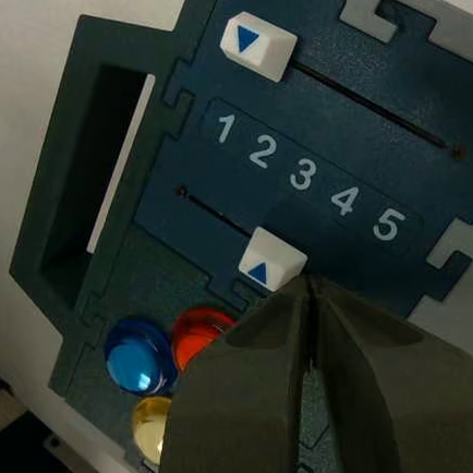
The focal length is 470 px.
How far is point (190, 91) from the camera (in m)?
0.15
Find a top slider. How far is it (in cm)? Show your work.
Pixel: (257, 47)
Endpoints: (224, 30), (287, 59)
Apparent span = √((287 - 224)² + (59 - 30)²) = 69 px
Real span ≈ 1.9 cm
Distance from the camera = focal length · real span / apparent span = 470 · 1.9 / 69 = 12.9 cm
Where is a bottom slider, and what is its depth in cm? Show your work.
Pixel: (270, 258)
Endpoints: (258, 283), (283, 241)
Apparent span = √((283 - 258)² + (283 - 241)²) = 49 px
Real span ≈ 1.6 cm
Distance from the camera = focal length · real span / apparent span = 470 · 1.6 / 49 = 15.3 cm
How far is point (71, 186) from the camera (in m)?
0.18
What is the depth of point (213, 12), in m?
0.14
